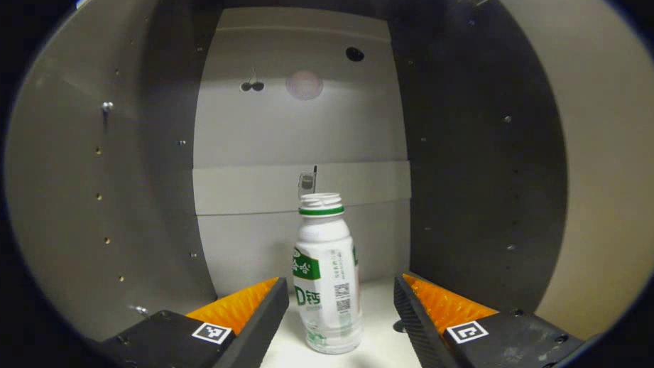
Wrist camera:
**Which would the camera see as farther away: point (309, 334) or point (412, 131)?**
Point (412, 131).

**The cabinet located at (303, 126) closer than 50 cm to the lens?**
Yep.

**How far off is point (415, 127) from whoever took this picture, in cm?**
Approximately 36.7 cm.

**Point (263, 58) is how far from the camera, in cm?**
Approximately 33.5 cm.

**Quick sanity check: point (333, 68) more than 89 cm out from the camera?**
Nope.

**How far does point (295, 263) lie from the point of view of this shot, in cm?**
Approximately 18.8 cm.

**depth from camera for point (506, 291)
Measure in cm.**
Approximately 18.6 cm.

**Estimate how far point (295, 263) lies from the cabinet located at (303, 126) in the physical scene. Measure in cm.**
Approximately 25.1 cm.

